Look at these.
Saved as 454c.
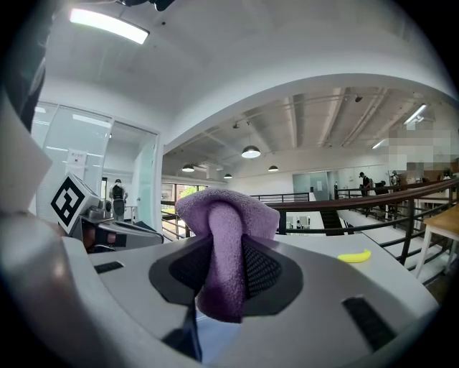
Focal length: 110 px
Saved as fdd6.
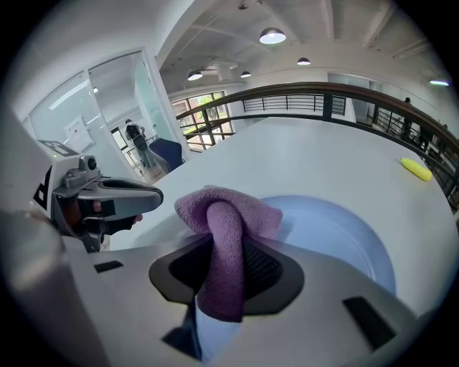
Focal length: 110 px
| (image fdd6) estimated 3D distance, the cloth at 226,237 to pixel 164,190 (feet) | 0.9 |
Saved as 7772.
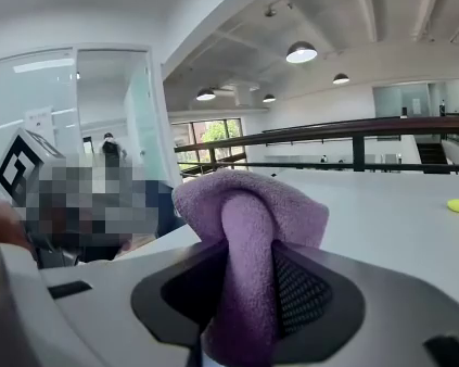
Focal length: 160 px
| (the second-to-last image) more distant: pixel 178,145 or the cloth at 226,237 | pixel 178,145 |
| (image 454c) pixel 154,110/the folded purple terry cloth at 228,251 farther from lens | pixel 154,110 |
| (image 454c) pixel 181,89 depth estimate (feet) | 6.0 |
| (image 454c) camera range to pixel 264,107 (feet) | 9.6 |
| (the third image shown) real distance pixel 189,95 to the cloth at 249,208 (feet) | 19.3 |
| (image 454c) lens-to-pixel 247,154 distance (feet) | 9.9 |
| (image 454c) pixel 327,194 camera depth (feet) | 15.6 |
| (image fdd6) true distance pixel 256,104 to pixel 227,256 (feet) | 26.7 |
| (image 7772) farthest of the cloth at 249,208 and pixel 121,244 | pixel 121,244 |
